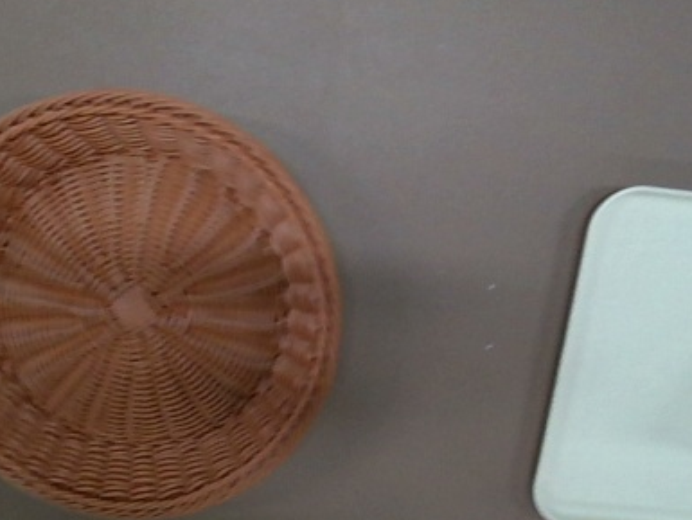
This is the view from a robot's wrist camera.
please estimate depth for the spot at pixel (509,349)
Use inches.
20.9 in
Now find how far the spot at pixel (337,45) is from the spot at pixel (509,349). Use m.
0.253 m
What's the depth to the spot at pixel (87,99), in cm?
43.0 cm
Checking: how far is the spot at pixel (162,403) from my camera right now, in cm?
50.1 cm
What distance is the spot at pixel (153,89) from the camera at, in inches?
19.0 in
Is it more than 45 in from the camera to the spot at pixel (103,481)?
no
